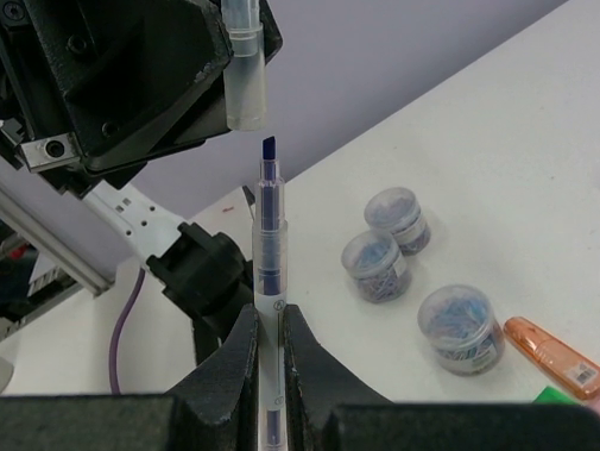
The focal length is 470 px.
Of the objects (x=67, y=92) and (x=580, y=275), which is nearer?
(x=67, y=92)

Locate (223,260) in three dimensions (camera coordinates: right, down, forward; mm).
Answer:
(-77, 35, 467)

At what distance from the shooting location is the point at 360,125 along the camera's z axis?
0.778 metres

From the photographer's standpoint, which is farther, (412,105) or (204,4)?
(412,105)

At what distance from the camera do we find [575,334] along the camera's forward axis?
0.377 m

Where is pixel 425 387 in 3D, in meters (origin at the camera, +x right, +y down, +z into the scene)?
(0.110, 0.141, 0.405)

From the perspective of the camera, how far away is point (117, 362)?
634 mm

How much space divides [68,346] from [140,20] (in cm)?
72.7

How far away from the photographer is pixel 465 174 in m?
0.562

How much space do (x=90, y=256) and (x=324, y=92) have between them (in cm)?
47.4

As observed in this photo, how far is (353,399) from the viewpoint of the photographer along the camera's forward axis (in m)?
0.077

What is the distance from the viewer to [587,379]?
338mm

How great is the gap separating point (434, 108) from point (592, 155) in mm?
240

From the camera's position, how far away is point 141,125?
0.461 feet

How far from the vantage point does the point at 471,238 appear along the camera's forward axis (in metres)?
0.494

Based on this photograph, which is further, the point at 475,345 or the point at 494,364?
the point at 494,364

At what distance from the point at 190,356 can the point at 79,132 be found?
18.29 inches
